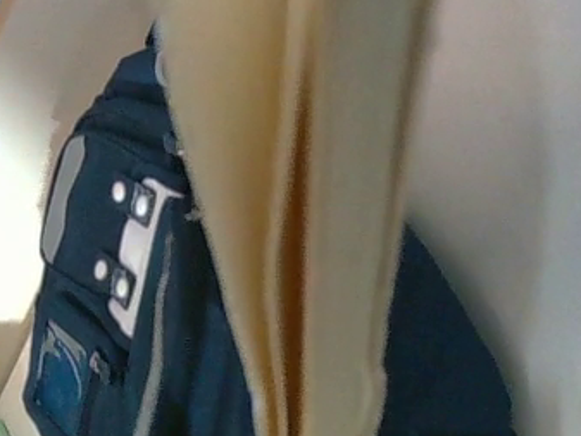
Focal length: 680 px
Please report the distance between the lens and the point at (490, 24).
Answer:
13 inches
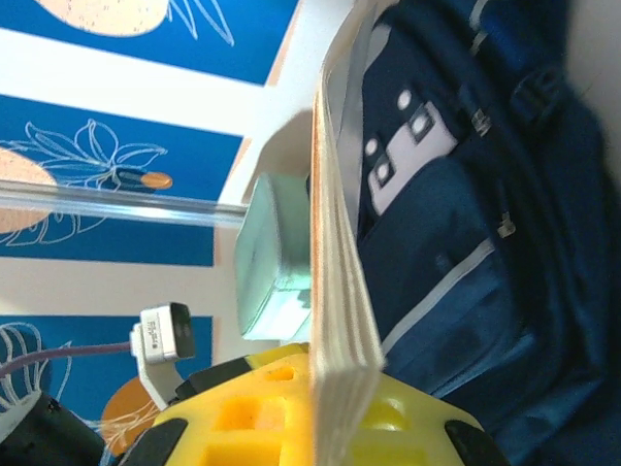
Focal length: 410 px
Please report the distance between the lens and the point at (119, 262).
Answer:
32 inches
